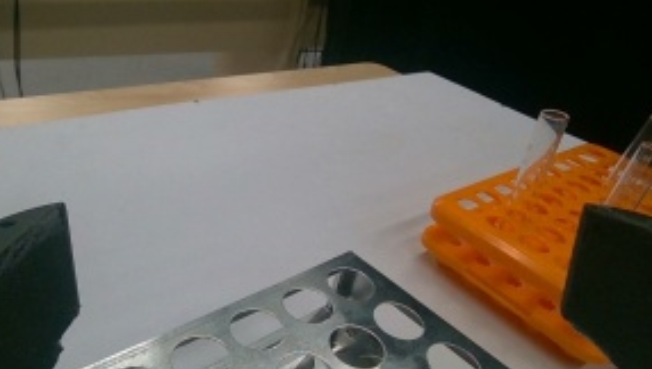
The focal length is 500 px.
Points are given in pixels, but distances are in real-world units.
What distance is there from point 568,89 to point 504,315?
1034 mm

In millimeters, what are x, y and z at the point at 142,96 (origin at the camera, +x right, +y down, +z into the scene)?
(-204, -98, 535)

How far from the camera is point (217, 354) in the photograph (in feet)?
0.485

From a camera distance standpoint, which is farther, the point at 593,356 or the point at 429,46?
the point at 429,46

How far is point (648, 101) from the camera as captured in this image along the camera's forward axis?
108.3 cm

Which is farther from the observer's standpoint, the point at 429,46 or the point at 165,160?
the point at 429,46

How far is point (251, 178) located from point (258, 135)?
3.25 inches

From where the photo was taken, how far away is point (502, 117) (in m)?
0.646

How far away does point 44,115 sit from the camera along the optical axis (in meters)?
0.451

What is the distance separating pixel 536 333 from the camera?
1.009ft

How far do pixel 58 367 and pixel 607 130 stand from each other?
1202 mm

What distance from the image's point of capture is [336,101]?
58.2 centimetres

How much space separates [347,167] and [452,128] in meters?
0.189

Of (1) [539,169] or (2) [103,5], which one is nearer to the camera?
(1) [539,169]

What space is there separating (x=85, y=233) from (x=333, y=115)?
1.036ft

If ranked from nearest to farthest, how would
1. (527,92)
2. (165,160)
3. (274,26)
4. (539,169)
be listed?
1. (539,169)
2. (165,160)
3. (527,92)
4. (274,26)

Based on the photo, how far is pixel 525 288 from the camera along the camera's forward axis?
0.306 m

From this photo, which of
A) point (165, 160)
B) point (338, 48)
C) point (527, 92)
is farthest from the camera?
point (338, 48)

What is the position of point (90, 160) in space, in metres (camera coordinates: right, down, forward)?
(-0.182, -0.019, 0.364)

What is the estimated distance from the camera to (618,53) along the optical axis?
1119 millimetres

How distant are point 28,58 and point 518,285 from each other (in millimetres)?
1570

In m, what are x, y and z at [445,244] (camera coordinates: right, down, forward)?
(0.077, 0.040, 0.332)

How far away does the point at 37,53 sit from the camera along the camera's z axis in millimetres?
1435
